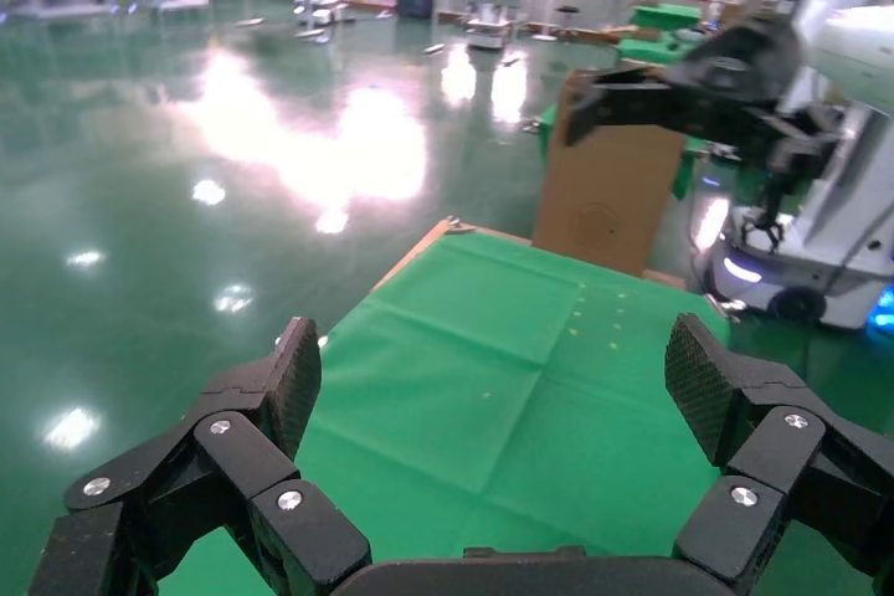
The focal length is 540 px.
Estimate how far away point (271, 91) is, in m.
3.914
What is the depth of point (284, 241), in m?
2.363
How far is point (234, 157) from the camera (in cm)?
296.2
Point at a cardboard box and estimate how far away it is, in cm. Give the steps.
Location: (609, 174)
Edge pixels: (548, 156), (670, 190)
Span in pixels = sqrt((670 - 548)**2 + (190 - 156)**2) = 127 px
Real span ~ 39.2 cm
Depth = focal length * real span / span in pixels = 540 * 39.2 / 127 = 166.7 cm
